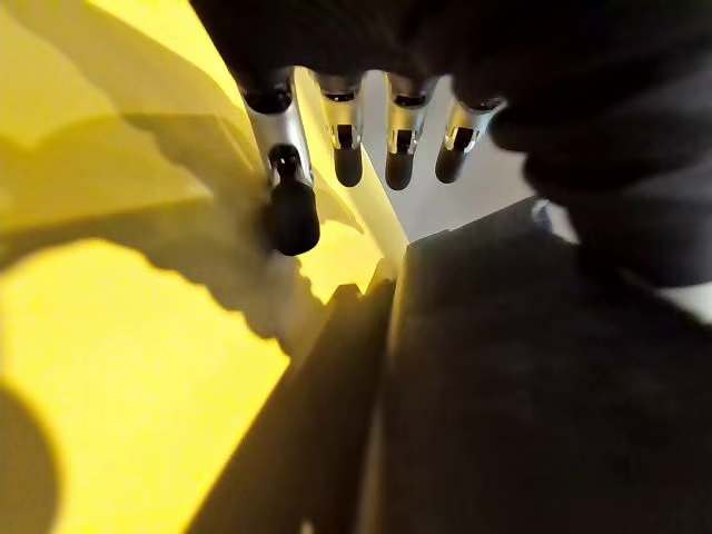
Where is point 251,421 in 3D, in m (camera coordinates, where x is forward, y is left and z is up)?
(0.081, 0.026, -0.031)

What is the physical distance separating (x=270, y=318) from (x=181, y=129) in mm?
55

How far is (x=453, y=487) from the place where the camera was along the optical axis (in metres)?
0.074

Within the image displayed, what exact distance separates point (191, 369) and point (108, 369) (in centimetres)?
1.6

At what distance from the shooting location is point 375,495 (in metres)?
0.087

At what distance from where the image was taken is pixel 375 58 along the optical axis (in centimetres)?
6.4

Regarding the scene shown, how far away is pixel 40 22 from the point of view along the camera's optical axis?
0.203ft

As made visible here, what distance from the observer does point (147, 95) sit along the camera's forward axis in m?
0.082

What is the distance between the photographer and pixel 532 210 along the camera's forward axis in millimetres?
118

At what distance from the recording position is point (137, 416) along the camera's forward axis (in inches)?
2.32

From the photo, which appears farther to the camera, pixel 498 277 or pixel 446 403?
pixel 498 277

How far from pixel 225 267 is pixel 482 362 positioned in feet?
0.240

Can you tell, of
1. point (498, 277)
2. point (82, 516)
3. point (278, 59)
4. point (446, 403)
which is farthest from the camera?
point (498, 277)

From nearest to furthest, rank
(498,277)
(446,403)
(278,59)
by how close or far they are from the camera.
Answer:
(278,59), (446,403), (498,277)

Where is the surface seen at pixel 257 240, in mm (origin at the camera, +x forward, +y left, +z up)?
(107, 33, 14)

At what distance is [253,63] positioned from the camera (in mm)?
70

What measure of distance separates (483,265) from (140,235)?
100 millimetres

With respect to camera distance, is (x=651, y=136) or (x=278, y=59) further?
(x=278, y=59)

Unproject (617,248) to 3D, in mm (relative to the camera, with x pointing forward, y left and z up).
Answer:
(78, -57, 9)

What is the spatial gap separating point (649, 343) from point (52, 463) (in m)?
0.105

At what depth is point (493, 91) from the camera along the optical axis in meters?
0.058

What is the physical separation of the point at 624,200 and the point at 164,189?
95 millimetres

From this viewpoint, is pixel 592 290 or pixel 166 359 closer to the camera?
pixel 166 359
